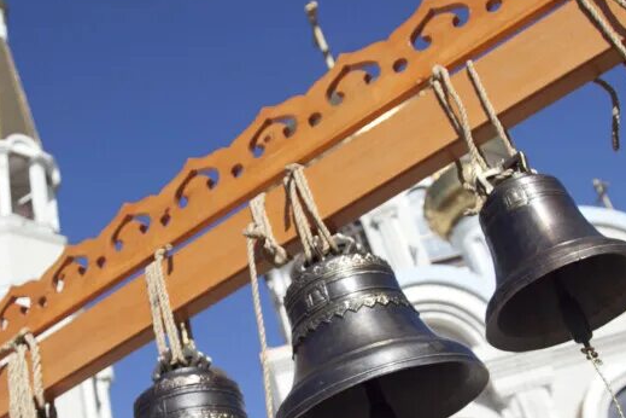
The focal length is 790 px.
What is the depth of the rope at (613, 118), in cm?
251.4
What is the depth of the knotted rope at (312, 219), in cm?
259.8
